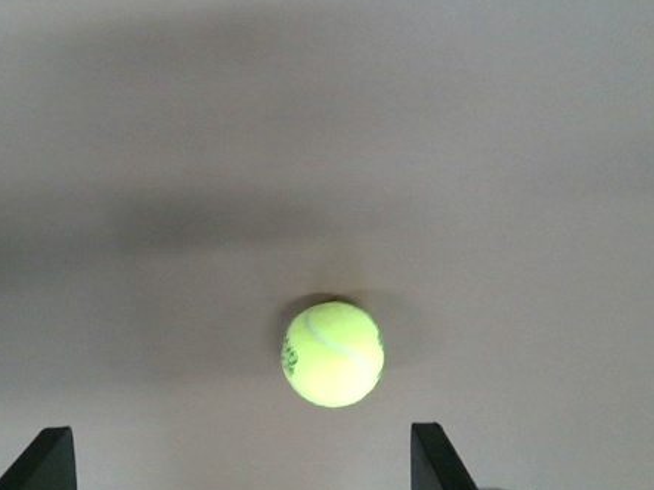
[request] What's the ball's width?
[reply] around 66 mm
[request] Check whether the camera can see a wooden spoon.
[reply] nope
